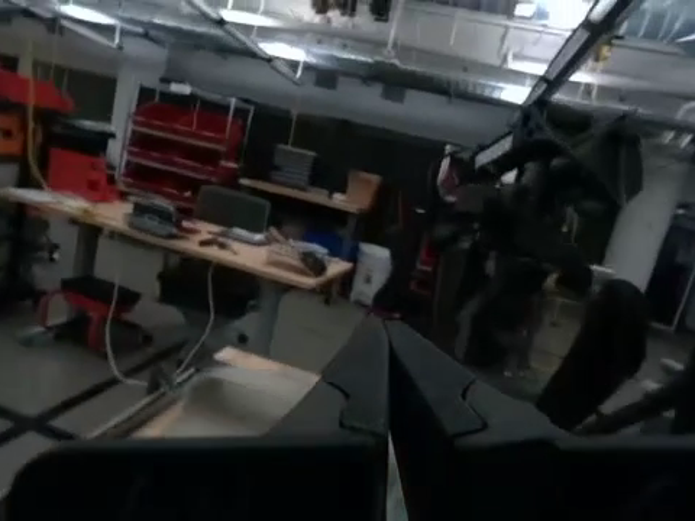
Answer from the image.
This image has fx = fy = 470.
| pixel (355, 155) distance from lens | 4.72 meters |
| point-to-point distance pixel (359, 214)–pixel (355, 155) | 0.69 meters |
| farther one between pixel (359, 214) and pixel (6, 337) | pixel (359, 214) |
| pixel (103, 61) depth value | 4.67 meters |
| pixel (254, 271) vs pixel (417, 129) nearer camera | pixel (254, 271) |
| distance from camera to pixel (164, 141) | 4.77 meters |
